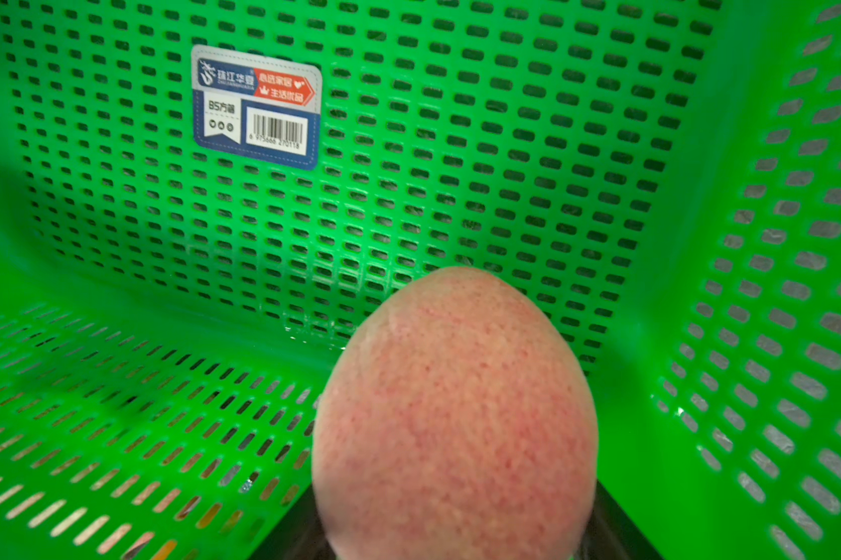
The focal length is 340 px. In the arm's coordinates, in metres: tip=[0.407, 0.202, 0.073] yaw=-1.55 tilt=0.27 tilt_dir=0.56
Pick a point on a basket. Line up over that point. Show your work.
Basket: pixel (482, 182)
Spot straight below the gripper: (469, 386)
Error right in the image ~ 0.004 m
Error up in the image ~ 0.080 m
Image right, in the arm's axes = (cos(yaw), sin(yaw)) = (cos(-1.55), sin(-1.55)) = (0.021, -1.000)
Image up, in the arm's axes = (-sin(yaw), cos(yaw)) = (1.000, 0.021)
Move = error right * image right + error up * image up = 0.004 * (0.021, -1.000) + 0.080 * (1.000, 0.021) = (0.080, -0.002) m
Target = tip + move = (0.407, 0.202) + (0.080, -0.002) = (0.487, 0.200) m
Distance to move = sqrt(0.080**2 + (-0.002)**2) = 0.080 m
Lined up before moving (within 0.02 m)? 0.080 >= 0.02, so no
